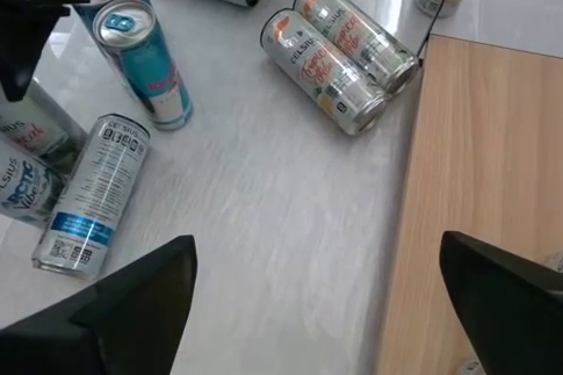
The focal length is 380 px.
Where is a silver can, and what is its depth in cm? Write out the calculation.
Pixel: (323, 6)
Edges: (342, 50), (370, 19)
Apparent span = sqrt((370 - 342)^2 + (50 - 19)^2) = 42 px
Physical span: about 4.3 cm
Depth = focal length * physical span / apparent span = 380 * 4.3 / 42 = 38.9 cm
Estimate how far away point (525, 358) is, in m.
0.075
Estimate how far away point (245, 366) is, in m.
0.337
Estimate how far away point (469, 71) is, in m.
0.393
